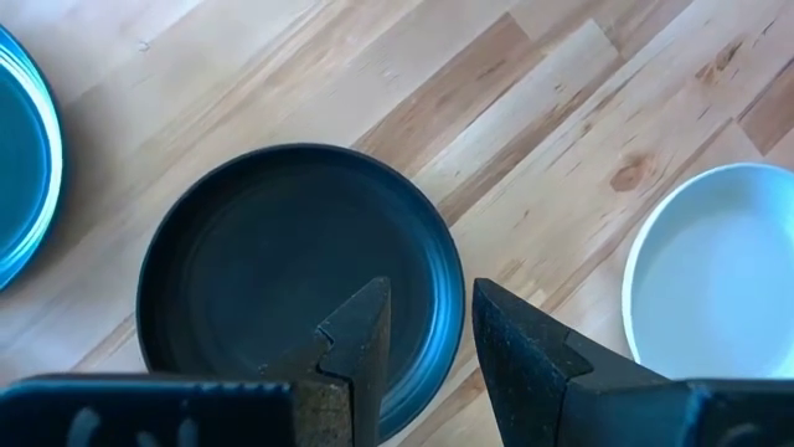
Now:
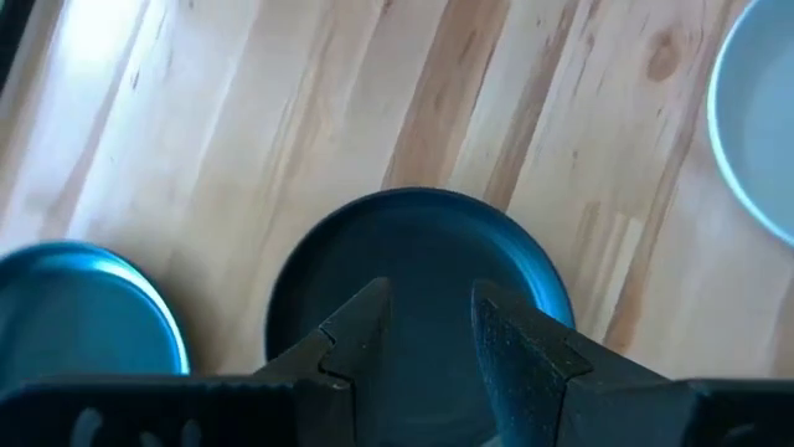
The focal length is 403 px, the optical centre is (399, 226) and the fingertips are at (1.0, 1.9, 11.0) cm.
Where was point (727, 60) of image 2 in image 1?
[671, 204]
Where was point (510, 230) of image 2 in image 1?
[445, 247]
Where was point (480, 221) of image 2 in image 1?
[424, 226]
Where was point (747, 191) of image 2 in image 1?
[631, 314]
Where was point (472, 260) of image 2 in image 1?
[396, 258]
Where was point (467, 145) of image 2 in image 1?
[445, 154]
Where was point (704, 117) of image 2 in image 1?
[632, 237]
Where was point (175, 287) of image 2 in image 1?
[77, 117]
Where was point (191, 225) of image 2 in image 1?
[134, 71]
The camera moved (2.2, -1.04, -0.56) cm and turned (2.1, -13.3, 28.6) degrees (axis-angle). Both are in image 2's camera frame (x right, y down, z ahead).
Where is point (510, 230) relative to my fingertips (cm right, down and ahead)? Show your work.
In image 1: (445, 247)
Lens distortion: small
Without the rotation = (445, 247) rotated by (-2.1, 13.3, -28.6) degrees = (549, 213)
Parallax in x = 549 - 510 = 39 px
Pixels from centre = 549 - 399 = 150 px
Depth = (focal length * move right - pixels from centre * move ahead) / parallax = (403 * 2.2 - 150 * (-0.56)) / 39 = (886.6 - (-84)) / 39 = 970.6 / 39 = 24.9 cm
Right of the camera = (x - centre x) * depth / focal length = (510 - 399) * 24.9 / 403 = 6.9 cm
Down from the camera = (y - centre y) * depth / focal length = (230 - 226) * 24.9 / 403 = 0.2 cm
From the fingertips = (right, down, depth) - fingertips = (6.9, 0.2, 24.9) - (1.0, 1.9, 11.0) = (5.9, -1.7, 13.9) cm
Would the fingertips close on that exact spot? no
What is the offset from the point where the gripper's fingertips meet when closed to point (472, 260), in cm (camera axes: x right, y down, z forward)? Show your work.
In image 1: (396, 258)
Lens distortion: small
Without the rotation = (396, 258) rotated by (-2.1, 13.3, -28.6) degrees = (507, 247)
Parallax in x = 507 - 472 = 35 px
Pixels from centre = 507 - 399 = 108 px
Depth = (focal length * move right - pixels from centre * move ahead) / parallax = (403 * 2.2 - 108 * (-0.56)) / 35 = (886.6 - (-60.48)) / 35 = 947.08 / 35 = 27.1 cm
Right of the camera = (x - centre x) * depth / focal length = (472 - 399) * 27.1 / 403 = 4.9 cm
Down from the camera = (y - centre y) * depth / focal length = (260 - 226) * 27.1 / 403 = 2.3 cm
From the fingertips = (right, down, depth) - fingertips = (4.9, 2.3, 27.1) - (1.0, 1.9, 11.0) = (3.9, 0.4, 16.1) cm
Would the fingertips close on that exact spot? no
